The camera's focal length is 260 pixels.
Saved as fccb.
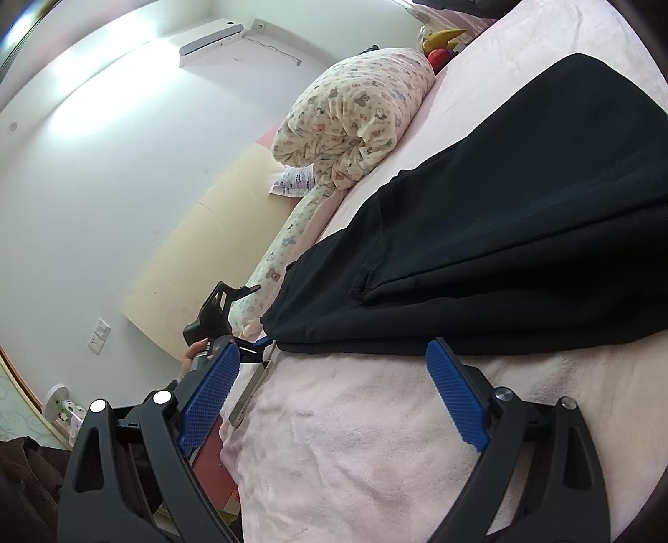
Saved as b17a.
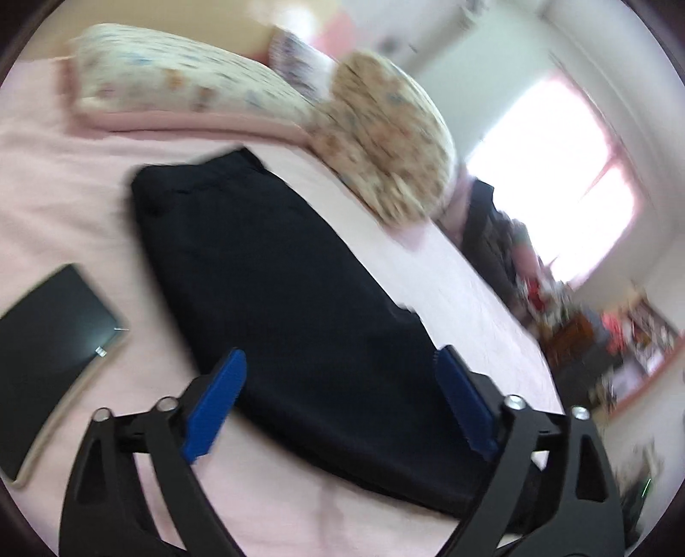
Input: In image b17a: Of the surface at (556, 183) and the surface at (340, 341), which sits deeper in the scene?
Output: surface at (556, 183)
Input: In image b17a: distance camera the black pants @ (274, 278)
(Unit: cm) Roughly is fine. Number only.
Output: 20
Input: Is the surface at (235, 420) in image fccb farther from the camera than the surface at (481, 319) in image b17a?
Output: no
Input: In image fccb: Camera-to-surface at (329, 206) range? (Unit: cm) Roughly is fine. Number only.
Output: 86
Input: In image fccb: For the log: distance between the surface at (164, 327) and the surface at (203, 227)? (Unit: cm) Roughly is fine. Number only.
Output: 50
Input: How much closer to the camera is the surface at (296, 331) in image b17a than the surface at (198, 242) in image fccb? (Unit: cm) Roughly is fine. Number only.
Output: 91
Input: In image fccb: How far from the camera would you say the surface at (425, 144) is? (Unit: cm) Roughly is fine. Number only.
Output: 42
